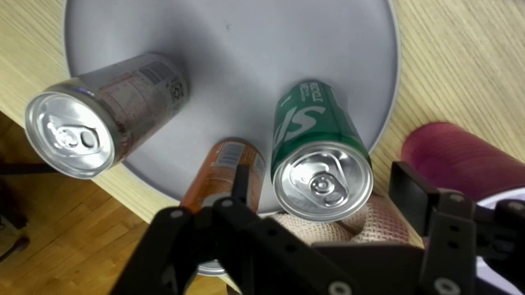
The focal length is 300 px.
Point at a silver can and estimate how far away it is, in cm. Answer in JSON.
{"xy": [140, 94], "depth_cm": 19.0}
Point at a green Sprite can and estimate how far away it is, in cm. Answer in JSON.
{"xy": [321, 119], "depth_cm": 17.1}
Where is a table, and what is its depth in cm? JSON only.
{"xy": [450, 61], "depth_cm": 22.6}
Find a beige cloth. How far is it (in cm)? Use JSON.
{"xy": [381, 221], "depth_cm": 24.3}
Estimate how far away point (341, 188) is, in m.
0.160
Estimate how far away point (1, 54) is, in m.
0.266
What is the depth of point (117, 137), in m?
0.168
